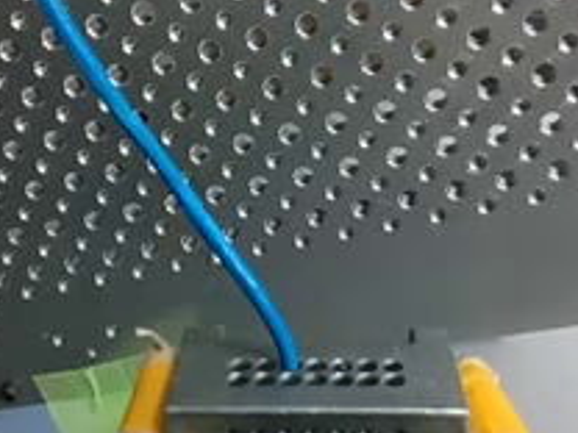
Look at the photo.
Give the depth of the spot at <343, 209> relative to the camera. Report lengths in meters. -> The camera depth at the spot at <343, 209> is 0.355 meters.
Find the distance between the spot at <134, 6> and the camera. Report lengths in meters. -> The spot at <134, 6> appears at a camera distance of 0.326 meters.
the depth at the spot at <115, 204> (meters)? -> The spot at <115, 204> sits 0.373 meters from the camera.
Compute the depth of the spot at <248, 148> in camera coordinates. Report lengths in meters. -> From the lens, the spot at <248, 148> is about 0.351 meters away.
